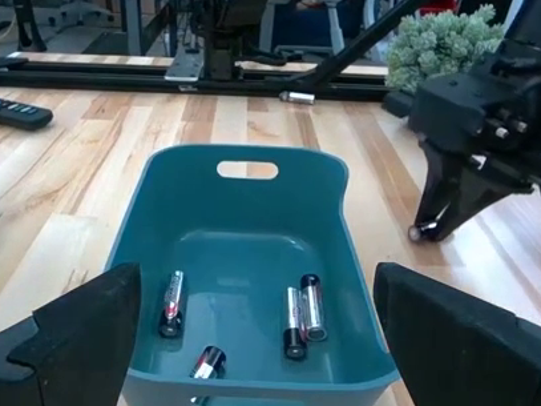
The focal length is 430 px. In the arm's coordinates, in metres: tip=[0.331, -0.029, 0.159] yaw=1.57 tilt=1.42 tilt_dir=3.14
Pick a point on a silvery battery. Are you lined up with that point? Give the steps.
Silvery battery: at (310, 284)
Where the gripper would land if lowered straight down: below the picture
Offset right in the picture ≈ 0.054 m
Offset up in the picture ≈ 0.153 m
Picture right, in the arm's axes = (cos(yaw), sin(yaw)) = (cos(1.57), sin(1.57)) = (0.001, 1.000)
Picture up, in the arm's axes = (-sin(yaw), cos(yaw)) = (-1.000, 0.001)
Move = offset right * picture right + offset up * picture up = 0.054 * (0.001, 1.000) + 0.153 * (-1.000, 0.001) = (-0.153, 0.054) m
Target = tip + move = (0.331, -0.029) + (-0.153, 0.054) = (0.178, 0.025) m
Distance to move = sqrt((-0.153)^2 + 0.054^2) = 0.162 m
Lined up (within 0.02 m)? 0.162 >= 0.02, so no
